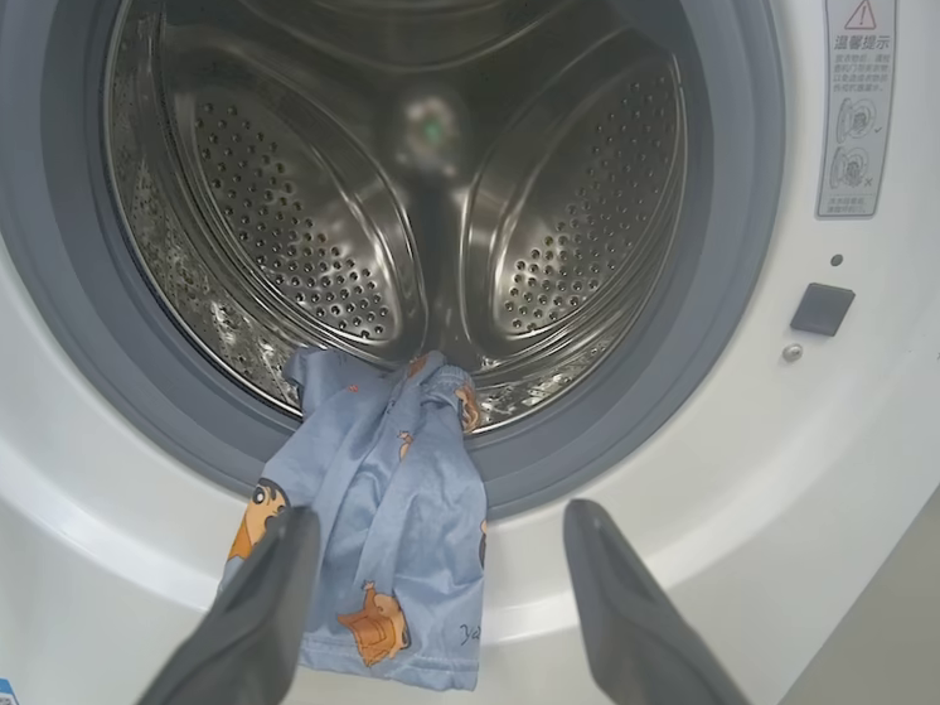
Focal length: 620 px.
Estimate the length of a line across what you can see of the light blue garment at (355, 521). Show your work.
True size ~ 17.8 cm
Opposite edges: (349, 672), (363, 362)
Size in the image = sqrt((363 - 349)**2 + (672 - 362)**2) = 310 px
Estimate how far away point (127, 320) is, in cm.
30.8
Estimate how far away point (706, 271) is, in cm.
26.6
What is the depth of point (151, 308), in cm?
34.8
